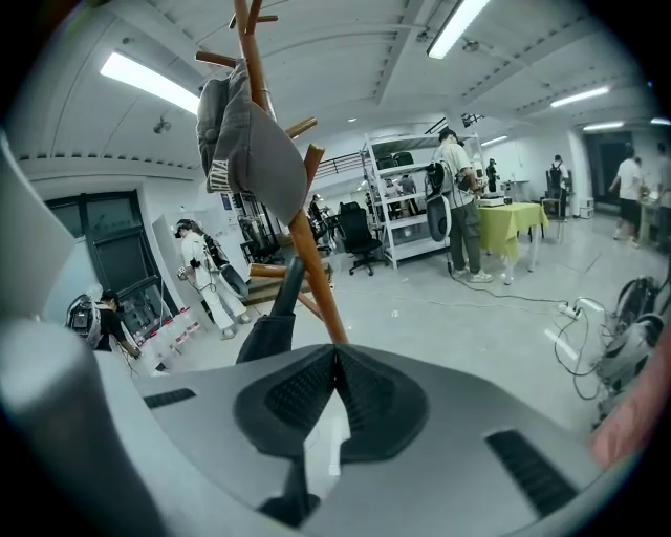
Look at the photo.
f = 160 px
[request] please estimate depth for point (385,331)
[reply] 116.2 centimetres
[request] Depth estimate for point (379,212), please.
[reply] 246.0 centimetres
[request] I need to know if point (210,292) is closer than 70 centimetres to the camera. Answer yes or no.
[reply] no
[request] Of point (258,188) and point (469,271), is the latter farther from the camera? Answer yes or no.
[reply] yes
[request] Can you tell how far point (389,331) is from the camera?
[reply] 114.4 centimetres
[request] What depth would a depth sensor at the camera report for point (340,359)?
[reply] 9.8 centimetres
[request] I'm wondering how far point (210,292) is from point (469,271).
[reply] 303.0 centimetres
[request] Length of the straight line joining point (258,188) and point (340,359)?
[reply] 19.3 centimetres
